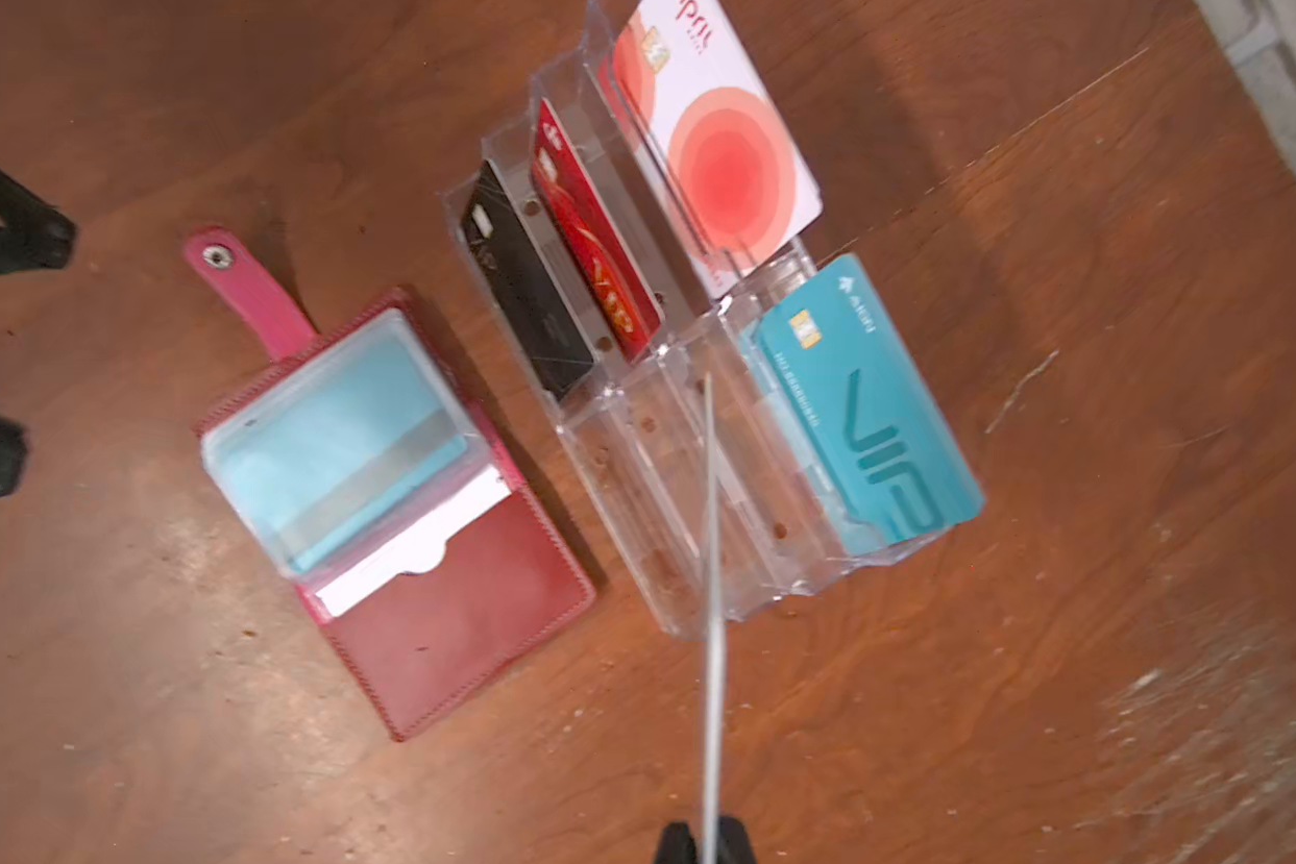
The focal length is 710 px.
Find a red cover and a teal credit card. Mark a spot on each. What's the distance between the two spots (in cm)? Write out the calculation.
Red cover: at (424, 642), depth ≈ 30.3 cm
Teal credit card: at (828, 338), depth ≈ 23.1 cm
Gap in the image plane ≈ 19.4 cm
Depth gap = 30.3 - 23.1 = 7.2 cm
Total distance = √(gap in the image plane² + depth gap²) = √(19.4² + 7.2²) = 20.7 cm
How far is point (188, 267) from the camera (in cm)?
30.8
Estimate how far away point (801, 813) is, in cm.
32.3
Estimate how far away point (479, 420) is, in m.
0.313
